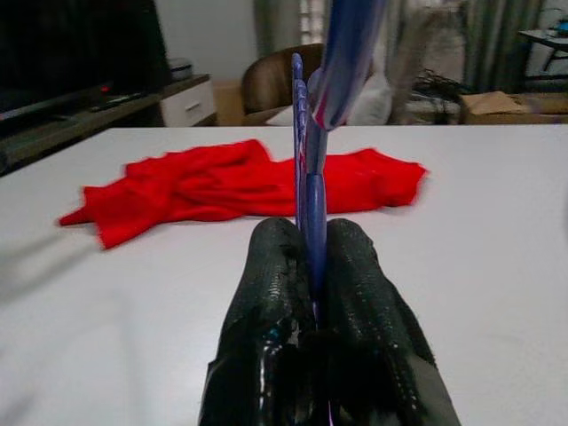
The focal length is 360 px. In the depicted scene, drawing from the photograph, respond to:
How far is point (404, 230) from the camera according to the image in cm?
38.0

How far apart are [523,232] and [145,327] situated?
0.36 metres

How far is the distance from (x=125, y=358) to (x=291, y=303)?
0.826ft

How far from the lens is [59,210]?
493 mm

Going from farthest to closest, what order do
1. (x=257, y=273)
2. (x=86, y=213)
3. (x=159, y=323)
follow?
(x=86, y=213) → (x=159, y=323) → (x=257, y=273)

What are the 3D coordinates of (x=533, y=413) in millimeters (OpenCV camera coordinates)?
(144, 116, 209)

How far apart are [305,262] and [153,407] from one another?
0.21 metres

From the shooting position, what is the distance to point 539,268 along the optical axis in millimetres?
313

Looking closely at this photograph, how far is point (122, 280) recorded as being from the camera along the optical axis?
349mm

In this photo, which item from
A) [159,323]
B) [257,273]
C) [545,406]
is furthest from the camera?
[159,323]

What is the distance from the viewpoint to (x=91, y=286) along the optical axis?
345 mm

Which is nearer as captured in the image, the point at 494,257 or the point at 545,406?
the point at 545,406

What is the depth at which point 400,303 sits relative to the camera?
0.219ft

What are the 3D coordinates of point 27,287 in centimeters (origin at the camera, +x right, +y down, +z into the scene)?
(-24.5, 7.5, 35.0)

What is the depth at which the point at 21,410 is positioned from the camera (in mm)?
238

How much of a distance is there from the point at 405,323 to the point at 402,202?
377 millimetres

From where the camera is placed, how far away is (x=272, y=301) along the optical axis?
0.206 feet

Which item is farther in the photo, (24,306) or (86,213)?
(86,213)

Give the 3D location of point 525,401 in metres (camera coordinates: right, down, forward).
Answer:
(0.144, 0.113, 0.215)

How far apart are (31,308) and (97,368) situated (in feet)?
0.37

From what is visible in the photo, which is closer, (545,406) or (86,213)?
(545,406)

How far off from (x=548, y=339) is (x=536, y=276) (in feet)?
0.23

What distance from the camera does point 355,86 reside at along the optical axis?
0.06 meters
